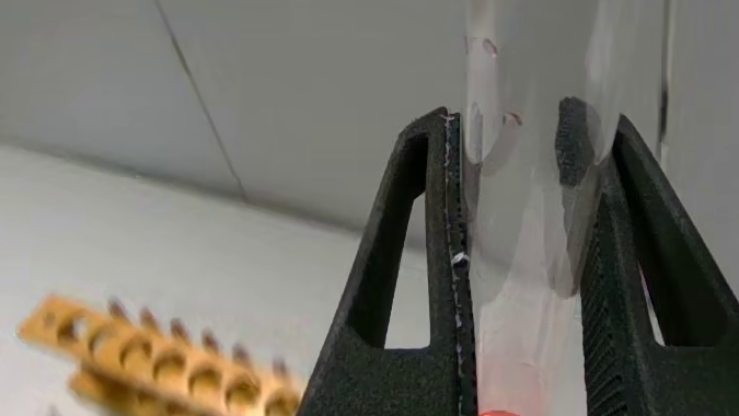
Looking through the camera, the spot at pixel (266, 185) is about 0.687 metres away.
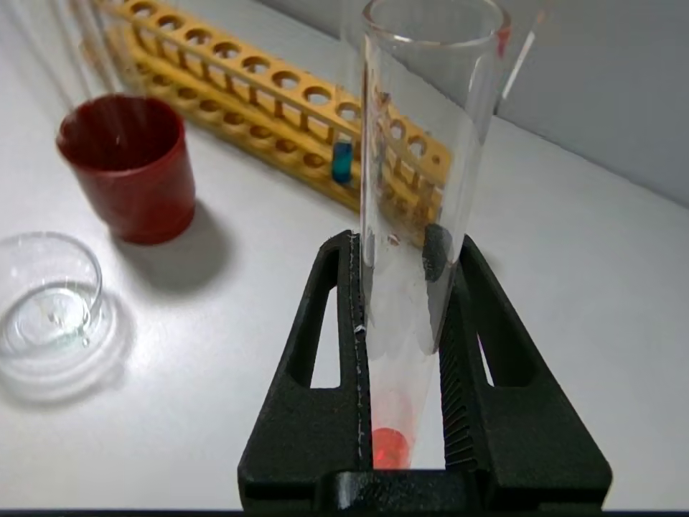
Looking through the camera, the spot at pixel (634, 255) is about 0.433 metres away.
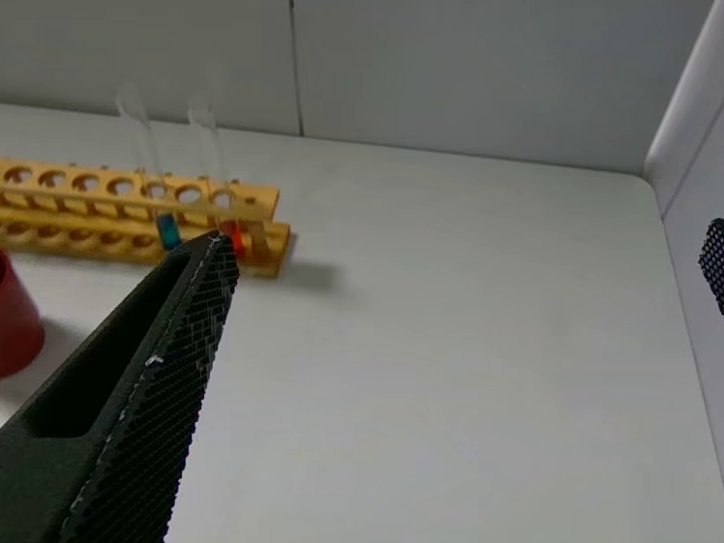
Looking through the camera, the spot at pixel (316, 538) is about 0.448 metres away.
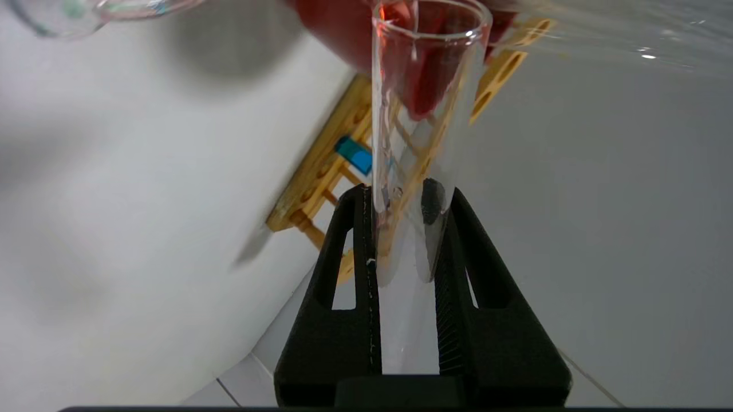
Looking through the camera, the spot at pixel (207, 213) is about 0.260 metres away.
